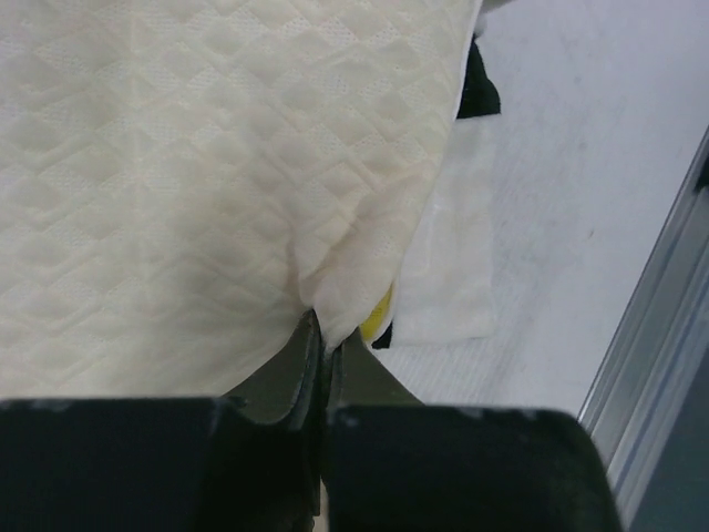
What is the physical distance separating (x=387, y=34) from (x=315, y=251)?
0.076 m

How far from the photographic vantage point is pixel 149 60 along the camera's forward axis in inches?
5.76

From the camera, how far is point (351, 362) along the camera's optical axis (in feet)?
0.317

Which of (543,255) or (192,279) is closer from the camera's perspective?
(192,279)

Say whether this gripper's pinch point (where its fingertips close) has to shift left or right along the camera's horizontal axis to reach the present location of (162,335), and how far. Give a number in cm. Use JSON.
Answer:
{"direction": "left", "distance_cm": 6.2}

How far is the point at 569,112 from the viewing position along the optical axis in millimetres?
275

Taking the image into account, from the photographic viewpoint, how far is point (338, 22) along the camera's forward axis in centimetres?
14.3

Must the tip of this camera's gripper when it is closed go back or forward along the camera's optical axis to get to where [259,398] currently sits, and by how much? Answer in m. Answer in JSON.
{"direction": "back", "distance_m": 0.073}

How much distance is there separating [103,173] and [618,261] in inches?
12.19

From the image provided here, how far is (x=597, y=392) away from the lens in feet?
0.990

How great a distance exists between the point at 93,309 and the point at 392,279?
0.344 feet

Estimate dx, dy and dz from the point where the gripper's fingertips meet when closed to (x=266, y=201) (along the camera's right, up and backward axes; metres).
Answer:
(-0.025, 0.041, -0.003)

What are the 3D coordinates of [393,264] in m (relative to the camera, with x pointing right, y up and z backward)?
(0.013, 0.001, -0.139)

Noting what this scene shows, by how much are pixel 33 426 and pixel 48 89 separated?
0.500 feet

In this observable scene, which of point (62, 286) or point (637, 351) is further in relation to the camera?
point (637, 351)

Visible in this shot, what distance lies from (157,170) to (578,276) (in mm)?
261

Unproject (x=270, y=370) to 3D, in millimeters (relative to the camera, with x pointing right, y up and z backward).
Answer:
(-17, -22, -93)

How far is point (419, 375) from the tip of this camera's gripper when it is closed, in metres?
0.123

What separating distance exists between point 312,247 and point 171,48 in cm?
8.2

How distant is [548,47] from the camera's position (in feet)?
0.873

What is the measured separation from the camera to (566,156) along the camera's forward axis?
0.277 m

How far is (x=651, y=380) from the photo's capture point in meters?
0.318

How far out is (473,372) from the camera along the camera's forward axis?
0.874ft

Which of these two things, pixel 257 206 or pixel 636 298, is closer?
pixel 257 206

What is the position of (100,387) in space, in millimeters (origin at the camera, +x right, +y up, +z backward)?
(-90, -43, -154)
